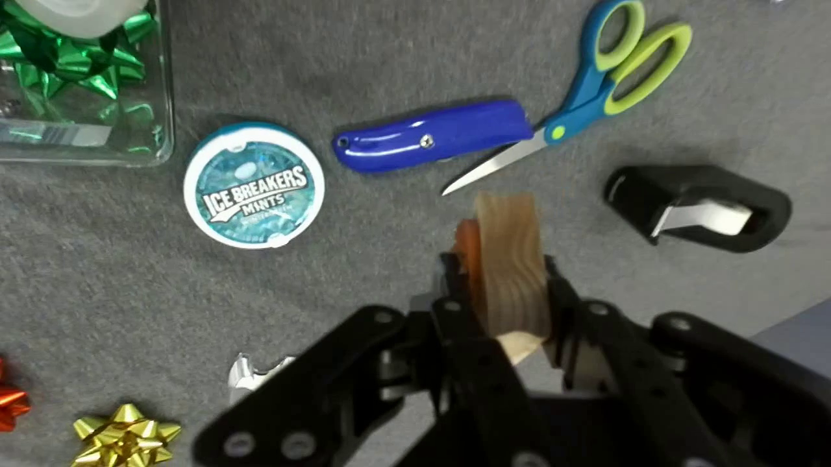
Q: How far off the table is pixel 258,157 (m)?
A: ~0.017 meters.
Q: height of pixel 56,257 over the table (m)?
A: ~0.000 meters.
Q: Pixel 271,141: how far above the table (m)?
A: ~0.016 meters.
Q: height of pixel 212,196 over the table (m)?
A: ~0.016 meters.
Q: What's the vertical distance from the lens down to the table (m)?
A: ~0.277 meters.
